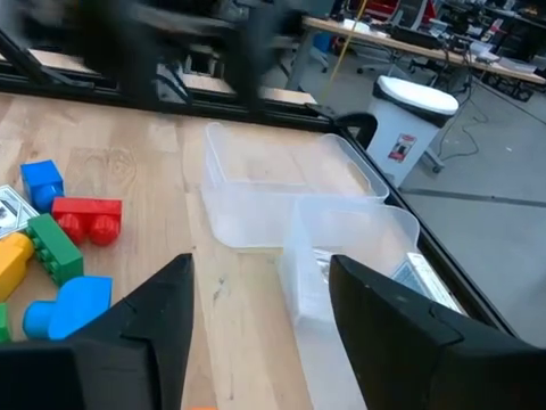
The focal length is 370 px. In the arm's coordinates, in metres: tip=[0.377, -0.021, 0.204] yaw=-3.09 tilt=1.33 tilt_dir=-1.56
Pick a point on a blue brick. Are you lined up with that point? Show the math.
Blue brick: pixel (42, 181)
Going straight down, the gripper lands: below the picture
Gap right in the picture ≈ -0.174 m
Gap up in the picture ≈ 0.235 m
Picture right, in the arm's axes = (cos(yaw), sin(yaw)) = (cos(-3.09), sin(-3.09)) = (-0.999, -0.052)
Picture up, in the arm's axes = (-sin(yaw), cos(yaw)) = (0.052, -0.999)
Move = gap right × picture right + gap up × picture up = -0.174 × (-0.999, -0.052) + 0.235 × (0.052, -0.999) = (0.186, -0.226) m
Goal = tip + move = (0.377, -0.021) + (0.186, -0.226) = (0.563, -0.247) m
Distance to move = √(0.186² + (-0.226)²) = 0.293 m
Lined up (within 0.02 m)? 0.293 ≥ 0.02, so no
